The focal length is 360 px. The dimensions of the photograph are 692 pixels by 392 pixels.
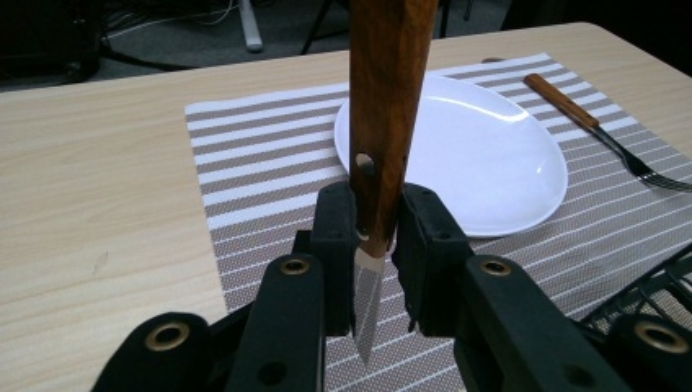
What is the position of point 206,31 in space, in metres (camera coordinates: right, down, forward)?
(-0.676, -0.795, 1.703)

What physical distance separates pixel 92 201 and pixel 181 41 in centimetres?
164.6

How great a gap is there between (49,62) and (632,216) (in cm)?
172.9

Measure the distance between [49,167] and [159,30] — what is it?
1.721 meters

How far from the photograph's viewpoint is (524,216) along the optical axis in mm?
266

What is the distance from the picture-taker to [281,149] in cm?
30.8

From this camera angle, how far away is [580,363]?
4.9 centimetres

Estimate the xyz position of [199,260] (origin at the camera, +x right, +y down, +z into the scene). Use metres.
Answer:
(-0.097, 0.043, 0.235)

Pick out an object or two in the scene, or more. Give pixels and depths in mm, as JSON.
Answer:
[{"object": "wooden-handled knife", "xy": [384, 123], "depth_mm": 81}]

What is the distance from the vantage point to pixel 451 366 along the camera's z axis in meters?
0.205

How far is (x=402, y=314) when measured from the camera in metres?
0.223

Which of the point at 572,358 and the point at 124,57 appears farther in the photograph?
the point at 124,57

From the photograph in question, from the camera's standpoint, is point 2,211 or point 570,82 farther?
point 570,82

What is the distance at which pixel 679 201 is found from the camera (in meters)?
0.308

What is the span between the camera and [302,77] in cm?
38.4

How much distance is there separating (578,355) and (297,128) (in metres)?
0.301

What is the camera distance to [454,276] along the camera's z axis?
0.257 feet
